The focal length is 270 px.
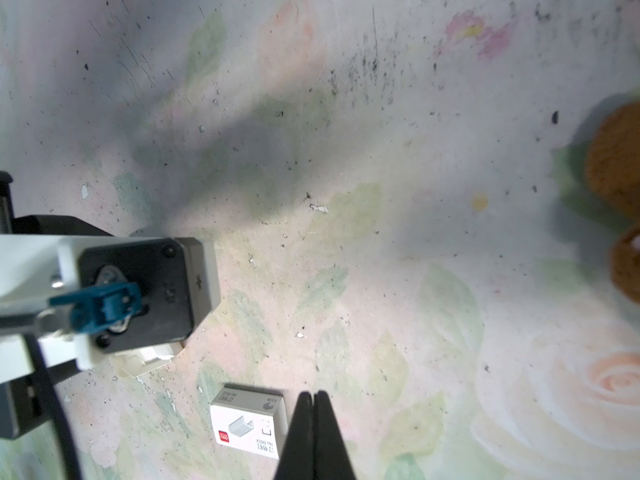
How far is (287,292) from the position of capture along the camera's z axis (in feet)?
0.58

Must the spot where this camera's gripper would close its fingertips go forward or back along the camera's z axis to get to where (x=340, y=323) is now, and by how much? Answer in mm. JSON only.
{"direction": "forward", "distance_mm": 73}

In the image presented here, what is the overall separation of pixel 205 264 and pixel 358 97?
113 mm

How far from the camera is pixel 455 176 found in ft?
0.45

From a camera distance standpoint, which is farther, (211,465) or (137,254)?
(211,465)

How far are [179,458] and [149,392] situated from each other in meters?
0.06

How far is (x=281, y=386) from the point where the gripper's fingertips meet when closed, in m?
0.11

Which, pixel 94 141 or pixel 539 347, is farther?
pixel 94 141

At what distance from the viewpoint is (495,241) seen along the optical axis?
13.3 cm

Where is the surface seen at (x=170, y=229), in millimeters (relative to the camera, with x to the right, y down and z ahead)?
(-117, -8, 207)

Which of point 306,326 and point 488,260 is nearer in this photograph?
point 488,260

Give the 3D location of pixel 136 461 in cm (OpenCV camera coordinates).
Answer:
(-19.2, 21.5, 26.4)

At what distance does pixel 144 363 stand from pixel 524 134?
314mm

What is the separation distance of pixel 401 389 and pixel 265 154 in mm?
155

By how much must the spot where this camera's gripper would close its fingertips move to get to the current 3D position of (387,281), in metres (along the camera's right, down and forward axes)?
(0.042, -0.032, 0.060)

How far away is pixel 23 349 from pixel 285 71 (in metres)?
0.17

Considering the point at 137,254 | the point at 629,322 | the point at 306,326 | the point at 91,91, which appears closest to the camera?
the point at 137,254

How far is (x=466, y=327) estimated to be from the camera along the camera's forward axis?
14.1cm

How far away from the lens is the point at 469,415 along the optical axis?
0.477ft

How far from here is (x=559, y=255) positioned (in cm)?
12.5

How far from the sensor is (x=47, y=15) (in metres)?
0.23

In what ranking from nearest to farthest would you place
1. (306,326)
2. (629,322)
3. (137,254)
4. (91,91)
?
(137,254), (629,322), (306,326), (91,91)

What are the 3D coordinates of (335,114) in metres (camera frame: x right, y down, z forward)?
(0.009, -0.065, 0.153)

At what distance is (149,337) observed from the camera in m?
0.09

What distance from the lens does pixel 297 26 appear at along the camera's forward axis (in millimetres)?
155

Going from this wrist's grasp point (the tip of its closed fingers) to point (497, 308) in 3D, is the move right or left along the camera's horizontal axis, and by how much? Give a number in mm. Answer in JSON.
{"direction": "right", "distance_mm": 92}

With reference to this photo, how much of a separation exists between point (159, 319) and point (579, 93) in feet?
0.59
